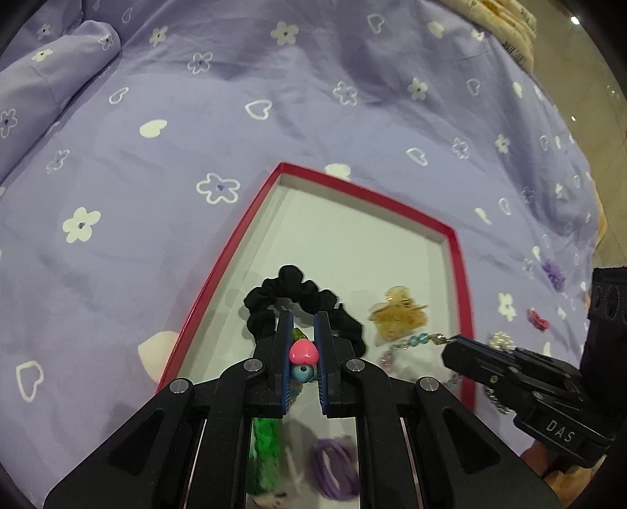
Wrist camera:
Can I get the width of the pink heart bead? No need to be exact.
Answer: 1 centimetre
